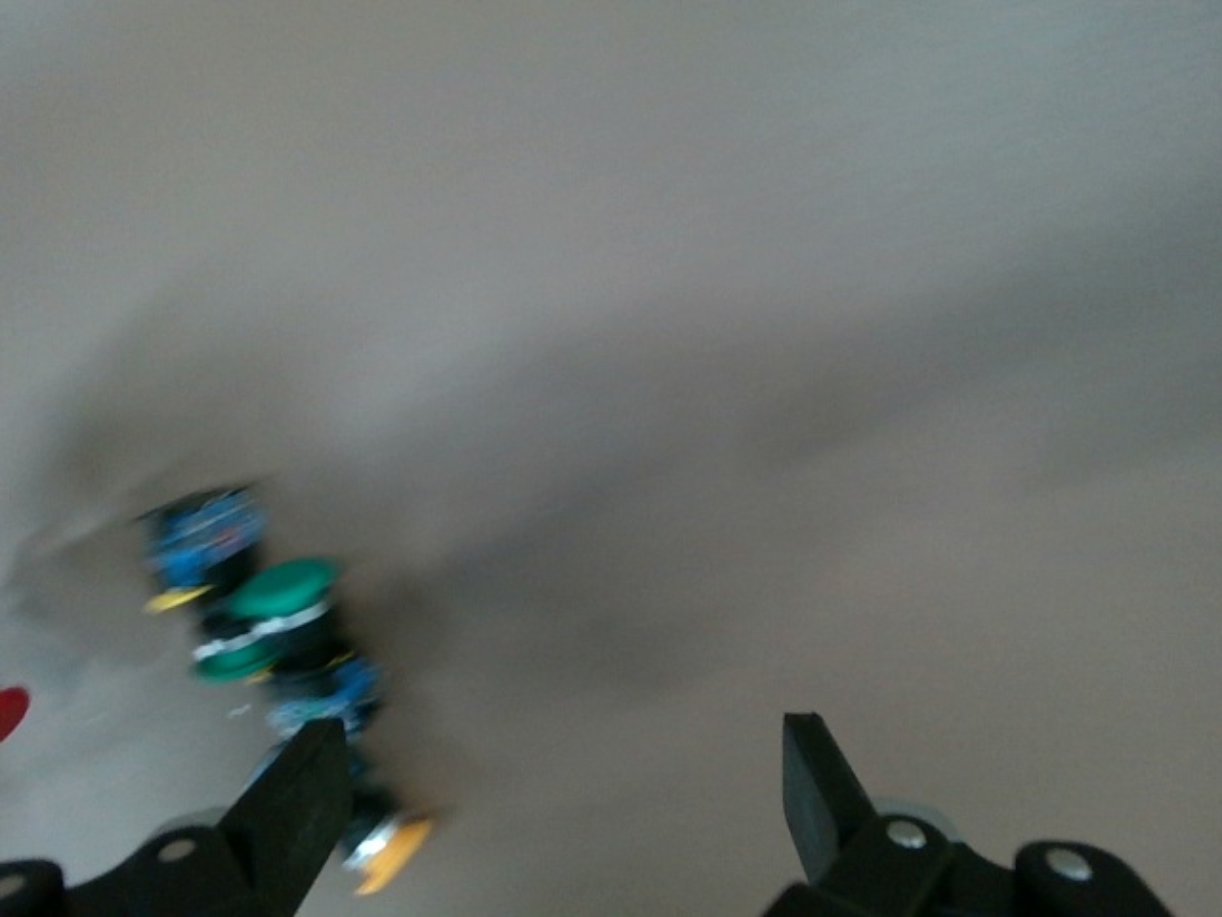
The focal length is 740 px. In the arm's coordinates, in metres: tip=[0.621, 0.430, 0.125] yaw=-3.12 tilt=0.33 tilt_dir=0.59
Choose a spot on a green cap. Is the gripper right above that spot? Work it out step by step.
Green cap: pixel (289, 593)
Spot straight below the gripper: (675, 526)
Offset right in the picture ≈ -0.150 m
Offset up in the picture ≈ -0.030 m
Picture right, in the arm's axes = (cos(yaw), sin(yaw)) = (cos(-3.12), sin(-3.12)) = (-1.000, -0.022)
Picture up, in the arm's axes = (-sin(yaw), cos(yaw)) = (0.022, -1.000)
Move = offset right × picture right + offset up × picture up = -0.150 × (-1.000, -0.022) + (-0.030) × (0.022, -1.000) = (0.149, 0.033) m
New position = tip + move = (0.621, 0.430) + (0.149, 0.033) = (0.770, 0.463) m
Distance to move = √(0.149² + 0.033²) = 0.153 m
Lined up (within 0.02 m)? 0.153 ≥ 0.02, so no
